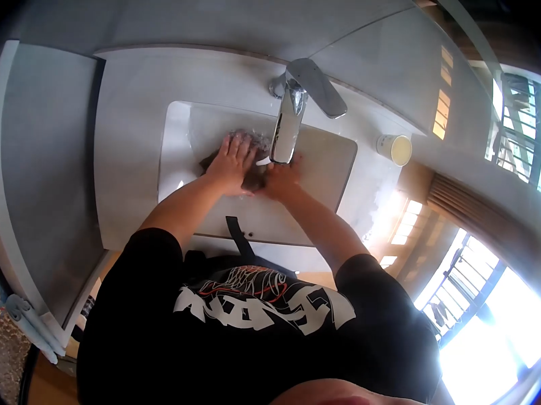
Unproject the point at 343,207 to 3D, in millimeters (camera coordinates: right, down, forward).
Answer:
(191, 11, 522)

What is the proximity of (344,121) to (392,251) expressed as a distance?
1.896 metres

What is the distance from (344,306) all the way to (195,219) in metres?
0.266

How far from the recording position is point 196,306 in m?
0.206

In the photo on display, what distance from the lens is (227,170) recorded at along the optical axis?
49.4 cm

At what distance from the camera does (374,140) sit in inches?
18.00

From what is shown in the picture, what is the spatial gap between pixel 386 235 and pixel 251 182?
169.5 cm

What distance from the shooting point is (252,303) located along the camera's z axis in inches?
9.58

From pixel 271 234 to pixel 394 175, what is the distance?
0.391 metres

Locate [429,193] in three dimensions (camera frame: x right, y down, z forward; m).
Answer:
(1.562, -0.115, 1.611)

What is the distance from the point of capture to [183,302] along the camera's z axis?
0.199 meters

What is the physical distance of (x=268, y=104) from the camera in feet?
1.231

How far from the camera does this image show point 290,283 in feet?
0.953

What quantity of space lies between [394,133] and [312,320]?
490 mm

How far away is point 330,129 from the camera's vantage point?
1.427 ft

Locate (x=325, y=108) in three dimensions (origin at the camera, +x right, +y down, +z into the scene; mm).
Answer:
(69, -118, 237)

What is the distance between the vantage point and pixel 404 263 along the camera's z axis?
76.46 inches

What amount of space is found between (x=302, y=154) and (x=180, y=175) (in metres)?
0.321
